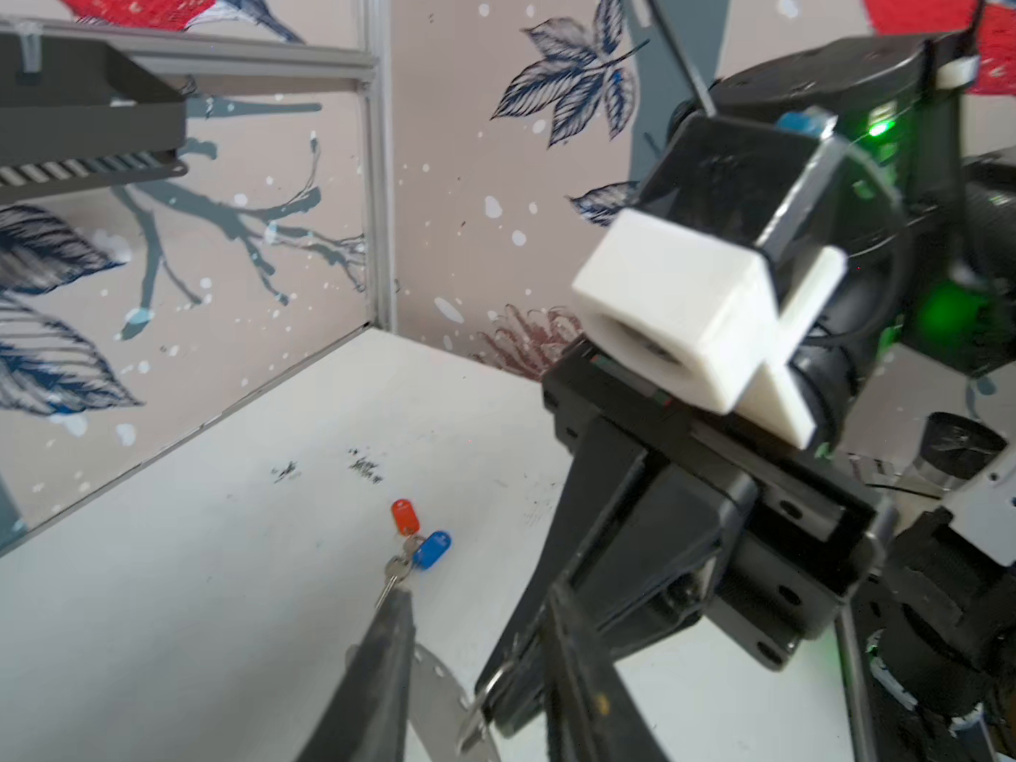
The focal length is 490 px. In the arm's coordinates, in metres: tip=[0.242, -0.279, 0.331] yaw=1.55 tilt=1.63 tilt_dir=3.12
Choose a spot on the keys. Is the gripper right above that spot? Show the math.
Keys: pixel (412, 546)
Going straight down, the gripper lands: below the picture
Offset right in the picture ~ -0.050 m
Offset up in the picture ~ 0.305 m
Picture right, in the arm's axes = (cos(yaw), sin(yaw)) = (cos(1.55), sin(1.55)) = (0.021, 1.000)
Picture up, in the arm's axes = (-sin(yaw), cos(yaw)) = (-1.000, 0.021)
Move = offset right * picture right + offset up * picture up = -0.050 * (0.021, 1.000) + 0.305 * (-1.000, 0.021) = (-0.306, -0.044) m
Target = tip + move = (0.242, -0.279) + (-0.306, -0.044) = (-0.064, -0.323) m
Length of the move = sqrt((-0.306)**2 + (-0.044)**2) = 0.309 m
Lined up (within 0.02 m)? 0.309 >= 0.02, so no
